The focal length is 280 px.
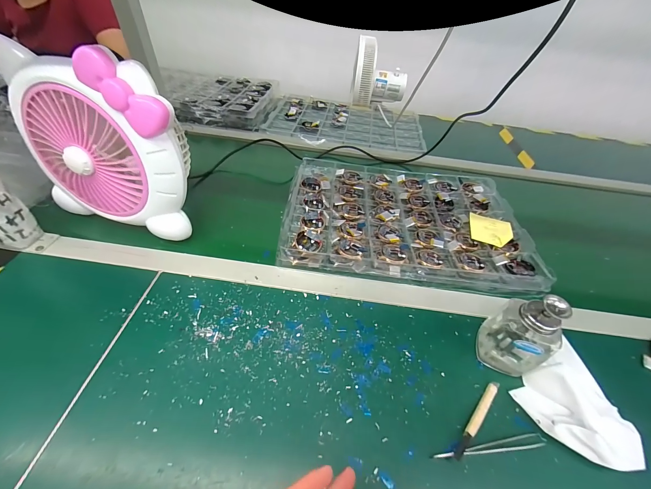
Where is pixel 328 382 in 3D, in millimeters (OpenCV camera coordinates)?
(4, 165, 340)

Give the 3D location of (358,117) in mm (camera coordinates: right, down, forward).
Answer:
(100, -383, 859)

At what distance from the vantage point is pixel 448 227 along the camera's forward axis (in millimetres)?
538

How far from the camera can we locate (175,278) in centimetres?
42.3

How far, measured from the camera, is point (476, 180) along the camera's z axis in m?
0.651

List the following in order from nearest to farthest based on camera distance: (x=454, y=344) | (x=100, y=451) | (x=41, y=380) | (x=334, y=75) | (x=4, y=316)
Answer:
(x=100, y=451) < (x=454, y=344) < (x=4, y=316) < (x=41, y=380) < (x=334, y=75)

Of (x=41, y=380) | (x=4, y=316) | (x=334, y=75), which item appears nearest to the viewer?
(x=4, y=316)

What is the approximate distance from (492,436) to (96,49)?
61.3 cm

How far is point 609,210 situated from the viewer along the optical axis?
0.938m

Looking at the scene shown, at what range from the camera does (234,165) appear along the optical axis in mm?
642

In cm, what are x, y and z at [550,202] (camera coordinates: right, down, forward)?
(91.8, -17.1, 115.4)

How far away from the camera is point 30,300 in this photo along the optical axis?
46.0cm

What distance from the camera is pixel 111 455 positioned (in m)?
0.275

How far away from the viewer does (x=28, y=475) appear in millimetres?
260

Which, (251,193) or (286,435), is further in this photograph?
(251,193)

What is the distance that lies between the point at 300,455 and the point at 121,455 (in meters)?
0.175

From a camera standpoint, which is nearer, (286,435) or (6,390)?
(286,435)

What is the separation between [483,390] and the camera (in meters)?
0.346

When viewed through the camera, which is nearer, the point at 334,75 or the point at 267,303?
the point at 267,303

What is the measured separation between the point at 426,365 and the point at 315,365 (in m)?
0.142

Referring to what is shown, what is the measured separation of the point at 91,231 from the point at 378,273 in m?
0.522

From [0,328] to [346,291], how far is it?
0.519 m

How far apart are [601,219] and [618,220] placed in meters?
0.061
